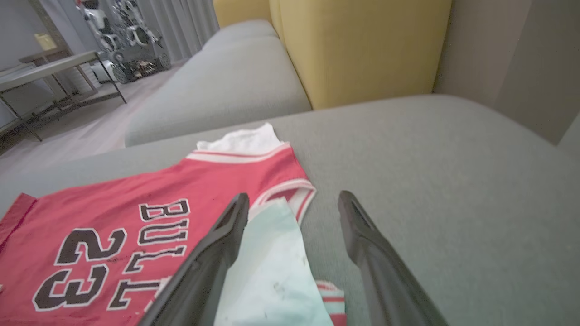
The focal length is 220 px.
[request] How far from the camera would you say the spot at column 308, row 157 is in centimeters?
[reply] 30.7
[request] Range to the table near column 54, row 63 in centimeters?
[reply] 166.1
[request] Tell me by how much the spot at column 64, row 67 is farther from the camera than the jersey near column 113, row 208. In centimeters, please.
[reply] 131.1
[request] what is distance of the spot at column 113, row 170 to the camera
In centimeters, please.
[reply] 37.7
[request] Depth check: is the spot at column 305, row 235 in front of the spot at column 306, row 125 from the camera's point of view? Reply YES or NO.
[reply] YES
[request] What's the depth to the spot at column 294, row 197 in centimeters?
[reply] 25.4
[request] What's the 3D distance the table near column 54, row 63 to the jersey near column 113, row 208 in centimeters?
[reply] 236.1
